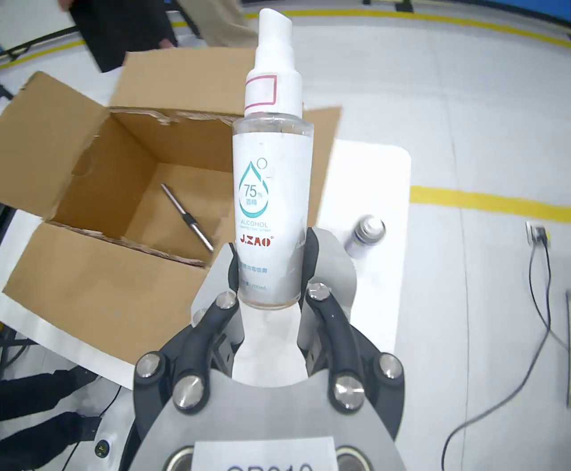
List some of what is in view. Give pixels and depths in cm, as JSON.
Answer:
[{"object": "small spray can", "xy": [366, 234], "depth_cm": 31.0}, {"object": "white spray bottle", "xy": [270, 187], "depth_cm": 9.6}, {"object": "rod", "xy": [187, 217], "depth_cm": 44.5}]

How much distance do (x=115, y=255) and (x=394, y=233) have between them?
0.461 m

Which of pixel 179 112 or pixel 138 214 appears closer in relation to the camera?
pixel 179 112

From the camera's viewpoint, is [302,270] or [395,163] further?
[395,163]

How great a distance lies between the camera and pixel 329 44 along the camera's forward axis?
1.496 metres

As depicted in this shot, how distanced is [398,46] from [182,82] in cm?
189.9

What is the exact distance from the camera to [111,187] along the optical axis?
1.376ft

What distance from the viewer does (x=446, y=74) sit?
4.327 ft

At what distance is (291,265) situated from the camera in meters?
0.112

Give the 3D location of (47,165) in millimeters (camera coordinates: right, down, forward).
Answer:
(-375, -120, 324)

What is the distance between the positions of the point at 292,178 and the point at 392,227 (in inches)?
15.21

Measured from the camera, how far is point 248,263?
0.112 meters

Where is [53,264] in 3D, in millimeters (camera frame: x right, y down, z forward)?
(-311, 36, 283)

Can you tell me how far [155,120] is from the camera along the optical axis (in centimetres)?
36.8

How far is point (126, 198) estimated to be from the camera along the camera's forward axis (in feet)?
1.508

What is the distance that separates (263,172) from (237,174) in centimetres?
1.7

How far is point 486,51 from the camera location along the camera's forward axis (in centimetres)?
136.1

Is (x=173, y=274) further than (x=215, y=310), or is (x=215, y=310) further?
(x=173, y=274)
